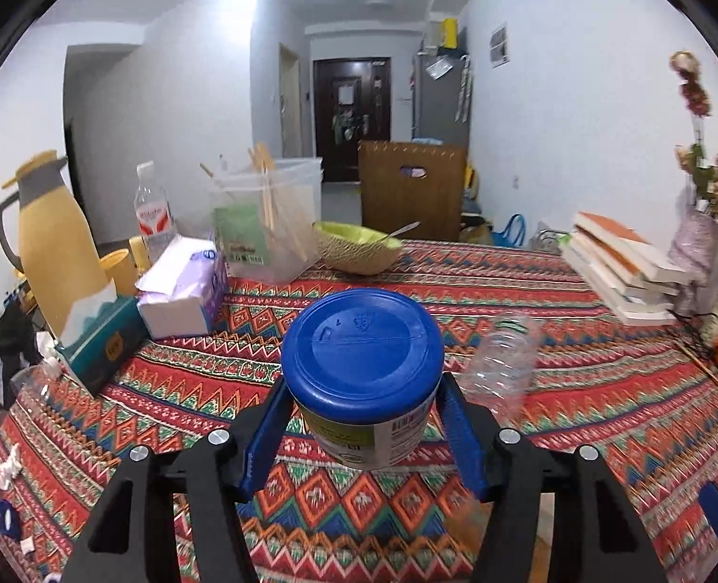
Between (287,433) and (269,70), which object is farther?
(269,70)

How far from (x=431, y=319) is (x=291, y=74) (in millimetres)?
4126

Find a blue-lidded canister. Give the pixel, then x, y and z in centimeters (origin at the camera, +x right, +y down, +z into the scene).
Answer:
(365, 363), at (0.2, 2.5, 9.9)

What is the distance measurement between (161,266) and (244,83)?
2.464 metres

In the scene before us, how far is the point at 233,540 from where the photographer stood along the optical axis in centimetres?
3.8

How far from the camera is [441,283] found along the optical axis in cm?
43.9

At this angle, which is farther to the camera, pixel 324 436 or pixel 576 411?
pixel 576 411

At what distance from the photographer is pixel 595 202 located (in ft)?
2.706

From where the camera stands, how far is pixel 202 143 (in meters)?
2.169

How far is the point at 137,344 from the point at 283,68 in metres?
3.751

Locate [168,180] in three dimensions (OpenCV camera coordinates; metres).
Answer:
(-1.941, -1.156, 2.345)

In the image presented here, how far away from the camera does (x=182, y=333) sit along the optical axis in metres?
0.329

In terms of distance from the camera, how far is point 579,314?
1.191 ft

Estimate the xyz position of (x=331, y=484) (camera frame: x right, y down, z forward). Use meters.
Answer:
(-0.022, 0.150, 0.190)

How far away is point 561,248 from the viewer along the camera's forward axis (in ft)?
1.807

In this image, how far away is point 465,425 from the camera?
7.9 cm

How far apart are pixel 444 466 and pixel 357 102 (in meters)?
4.737

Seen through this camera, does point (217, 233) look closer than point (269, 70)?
Yes
